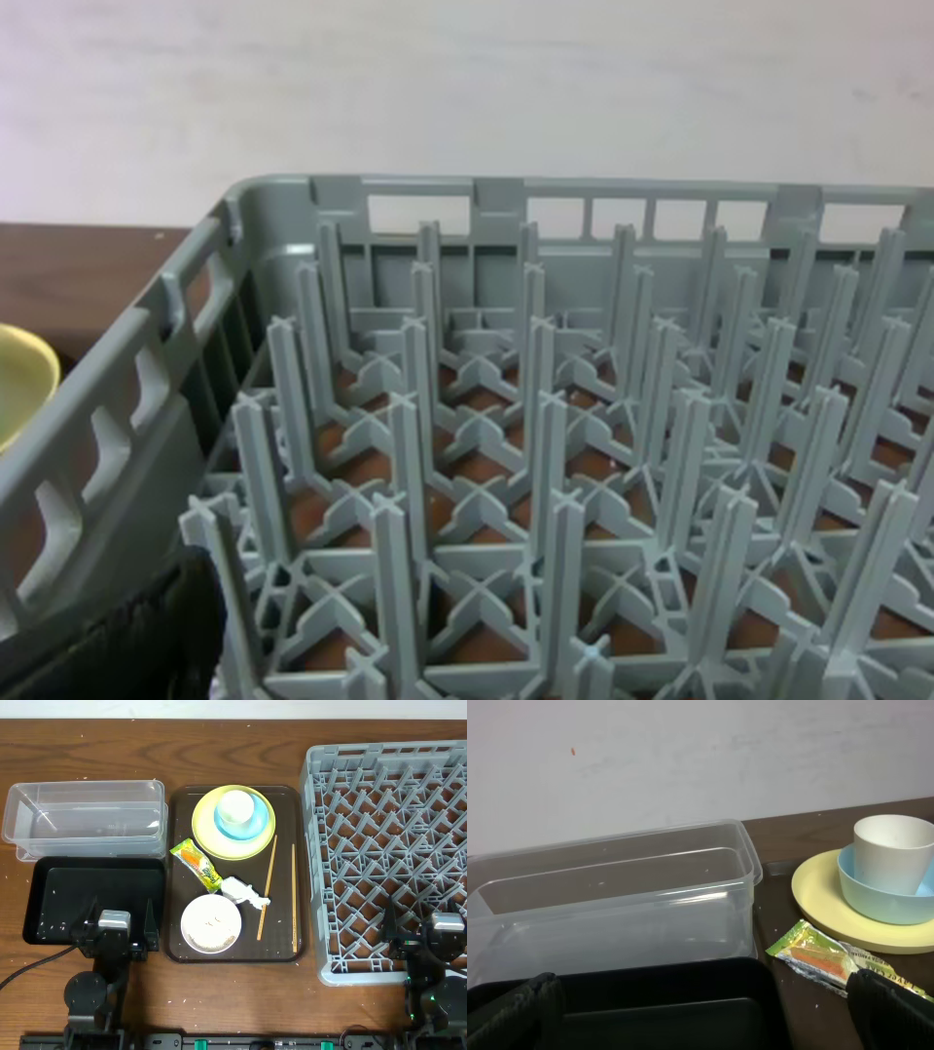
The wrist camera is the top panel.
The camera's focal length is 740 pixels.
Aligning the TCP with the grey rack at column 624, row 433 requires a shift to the right.
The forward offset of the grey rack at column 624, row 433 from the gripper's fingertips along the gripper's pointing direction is 0.26 meters.
